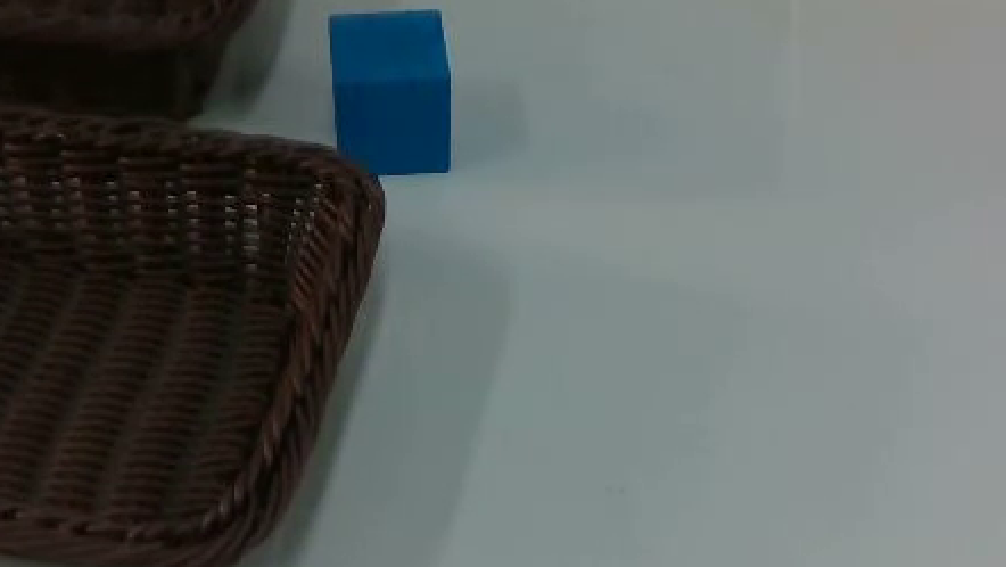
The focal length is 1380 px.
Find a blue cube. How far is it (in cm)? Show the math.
Position in the image: (390, 58)
Endpoints: (388, 14), (395, 174)
Span in the image = √((395 − 388)² + (174 − 14)²) = 160 px
Actual span ≈ 6.6 cm
Depth = focal length × actual span / span in the image = 1380 × 6.6 / 160 = 56.9 cm
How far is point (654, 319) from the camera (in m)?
0.55
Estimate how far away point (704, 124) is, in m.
0.63
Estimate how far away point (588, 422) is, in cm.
51.2
